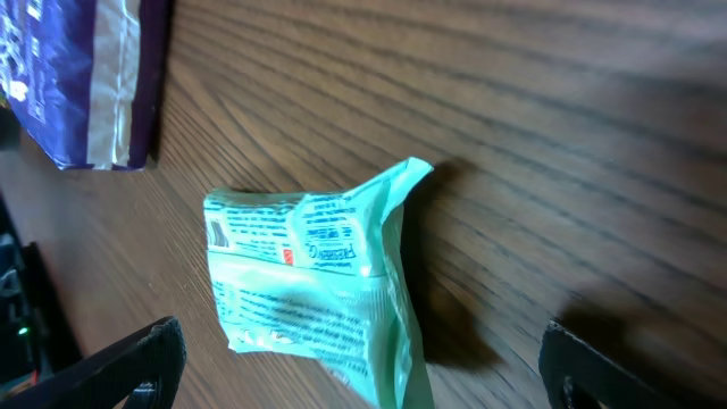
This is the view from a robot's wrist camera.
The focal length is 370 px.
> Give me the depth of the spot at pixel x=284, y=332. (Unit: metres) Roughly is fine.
~0.13 metres.
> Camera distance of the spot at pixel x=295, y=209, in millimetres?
~116 millimetres.
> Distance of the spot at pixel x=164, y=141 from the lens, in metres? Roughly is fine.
~0.23 metres.
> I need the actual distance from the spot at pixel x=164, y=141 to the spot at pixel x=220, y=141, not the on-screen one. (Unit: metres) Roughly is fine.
~0.07 metres.
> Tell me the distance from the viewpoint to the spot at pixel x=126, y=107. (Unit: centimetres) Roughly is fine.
~21 centimetres.
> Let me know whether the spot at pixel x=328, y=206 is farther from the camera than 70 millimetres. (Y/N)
Y.
